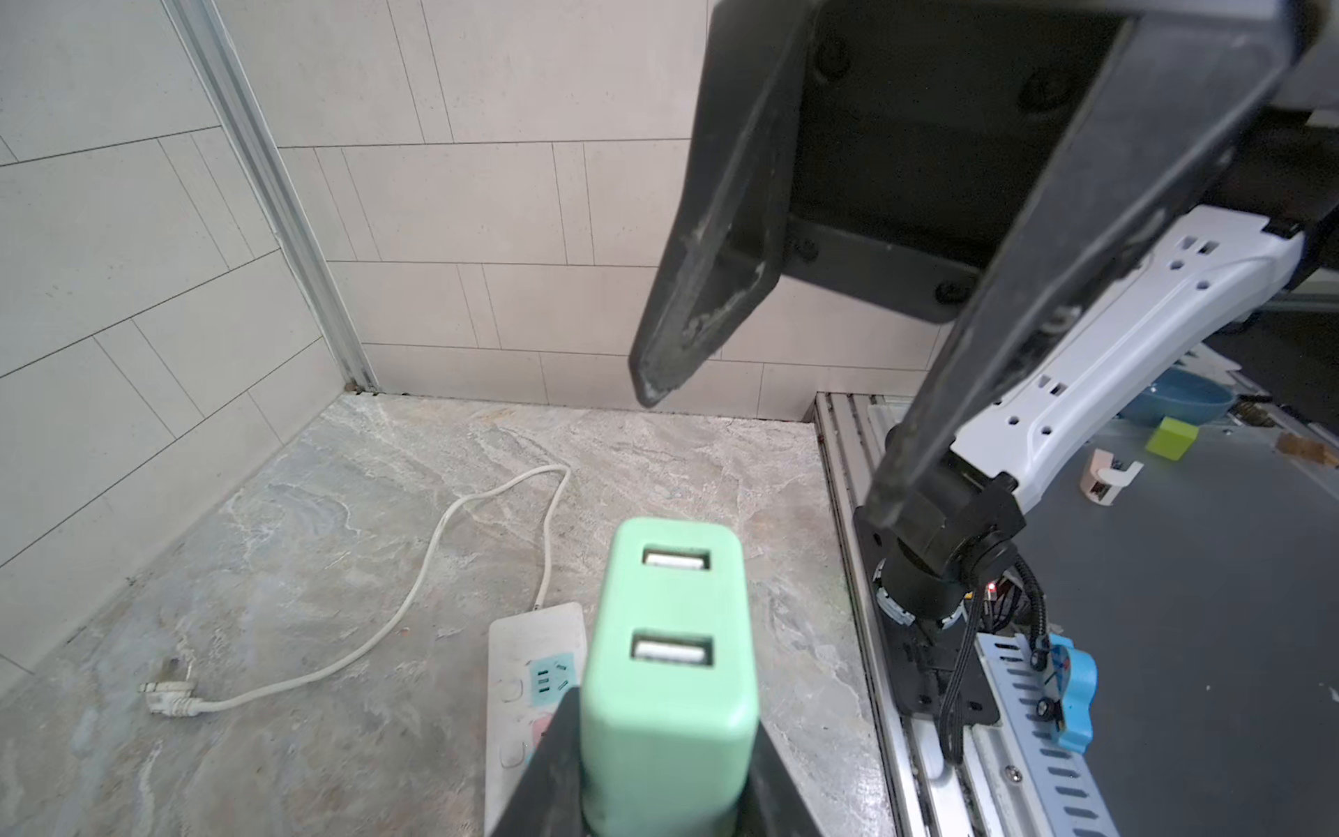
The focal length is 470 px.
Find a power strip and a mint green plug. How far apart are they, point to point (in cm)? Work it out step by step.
Power strip: at (537, 643), depth ≈ 37.3 cm
Mint green plug: at (671, 675), depth ≈ 6.7 cm
Gap in the image plane ≈ 15.3 cm
Depth gap = 37.3 - 6.7 = 30.6 cm
Total distance = √(gap in the image plane² + depth gap²) = √(15.3² + 30.6²) = 34.2 cm
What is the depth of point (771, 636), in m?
0.40
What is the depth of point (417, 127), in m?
0.54
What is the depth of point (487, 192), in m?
0.57
